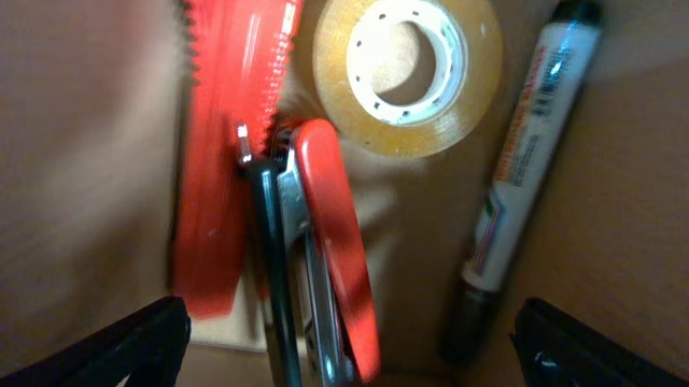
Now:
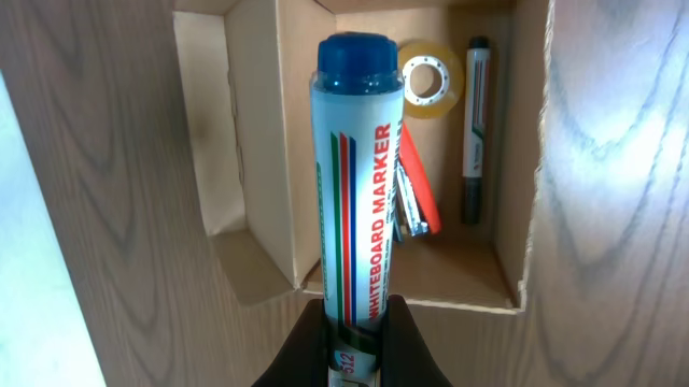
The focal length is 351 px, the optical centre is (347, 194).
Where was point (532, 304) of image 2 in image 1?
out of view
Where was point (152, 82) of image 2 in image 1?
out of view
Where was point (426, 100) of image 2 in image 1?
[396, 111]
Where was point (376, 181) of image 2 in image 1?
moved
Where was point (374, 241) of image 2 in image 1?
moved
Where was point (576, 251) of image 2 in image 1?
out of view
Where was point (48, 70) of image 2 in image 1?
out of view
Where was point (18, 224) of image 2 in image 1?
out of view
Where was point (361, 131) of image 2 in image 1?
moved
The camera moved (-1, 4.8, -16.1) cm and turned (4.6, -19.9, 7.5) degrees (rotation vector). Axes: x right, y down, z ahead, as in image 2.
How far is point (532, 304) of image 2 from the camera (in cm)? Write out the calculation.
In image 1: out of view, so can't triangulate
Depth by eye ≈ 29.8 cm
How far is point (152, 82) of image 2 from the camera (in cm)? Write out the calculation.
In image 1: out of view, so can't triangulate
Depth by eye ≈ 33.2 cm
